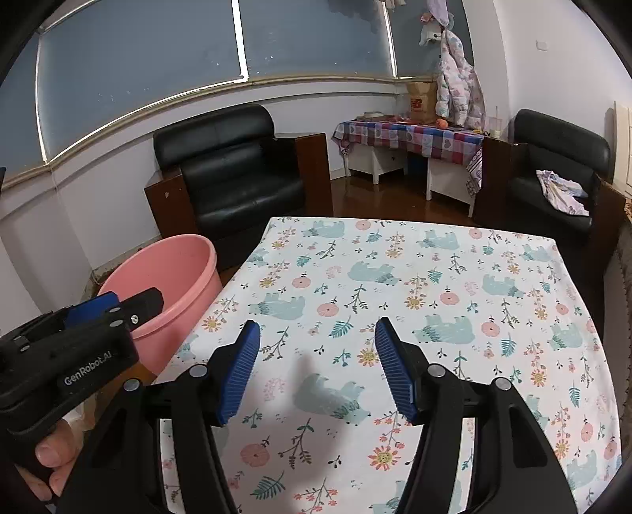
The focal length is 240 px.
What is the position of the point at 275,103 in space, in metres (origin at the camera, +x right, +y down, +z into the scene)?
(-0.314, -1.197, 1.564)

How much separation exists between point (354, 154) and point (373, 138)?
0.340 meters

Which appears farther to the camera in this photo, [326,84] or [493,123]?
[326,84]

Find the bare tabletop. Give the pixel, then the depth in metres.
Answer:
(434,253), 0.313 metres

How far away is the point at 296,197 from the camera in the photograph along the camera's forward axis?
1177mm

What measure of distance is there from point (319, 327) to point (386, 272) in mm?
114

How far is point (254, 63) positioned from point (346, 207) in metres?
1.307

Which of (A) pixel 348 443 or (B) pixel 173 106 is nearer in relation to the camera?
(A) pixel 348 443

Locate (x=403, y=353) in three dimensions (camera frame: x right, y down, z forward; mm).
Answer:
(35, 38, 90)

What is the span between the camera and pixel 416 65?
5.477 ft

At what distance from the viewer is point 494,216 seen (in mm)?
1114

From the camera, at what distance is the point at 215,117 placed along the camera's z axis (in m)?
1.284

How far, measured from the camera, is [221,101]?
131.5 centimetres

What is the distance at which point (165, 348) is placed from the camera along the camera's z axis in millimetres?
241

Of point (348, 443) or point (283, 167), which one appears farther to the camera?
point (283, 167)

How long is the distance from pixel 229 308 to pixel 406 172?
2250 millimetres

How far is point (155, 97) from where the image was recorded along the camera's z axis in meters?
1.064

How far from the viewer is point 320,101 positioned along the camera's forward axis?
1735 mm
